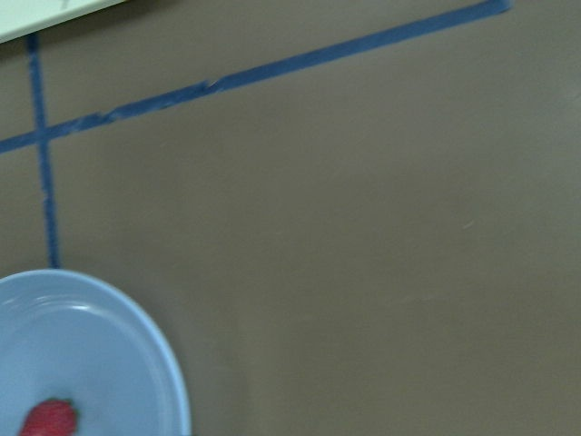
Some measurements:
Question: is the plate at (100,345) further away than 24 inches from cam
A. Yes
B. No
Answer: B. No

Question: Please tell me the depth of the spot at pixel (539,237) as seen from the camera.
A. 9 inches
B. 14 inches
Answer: A. 9 inches

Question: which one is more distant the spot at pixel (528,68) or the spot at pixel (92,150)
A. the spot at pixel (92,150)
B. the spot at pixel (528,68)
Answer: A. the spot at pixel (92,150)

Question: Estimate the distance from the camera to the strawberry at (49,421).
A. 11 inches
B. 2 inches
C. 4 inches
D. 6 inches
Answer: A. 11 inches

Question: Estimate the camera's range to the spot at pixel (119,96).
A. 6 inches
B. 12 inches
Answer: B. 12 inches

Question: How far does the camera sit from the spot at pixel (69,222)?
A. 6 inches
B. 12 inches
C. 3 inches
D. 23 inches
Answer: B. 12 inches

